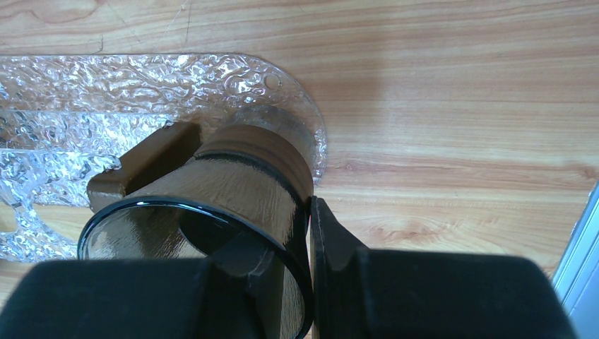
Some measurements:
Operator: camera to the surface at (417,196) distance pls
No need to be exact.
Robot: 20 cm
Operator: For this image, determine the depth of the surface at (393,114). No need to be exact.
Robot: 18 cm
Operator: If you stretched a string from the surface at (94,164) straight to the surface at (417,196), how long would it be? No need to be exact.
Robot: 23 cm
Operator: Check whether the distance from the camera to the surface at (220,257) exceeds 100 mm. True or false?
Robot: false
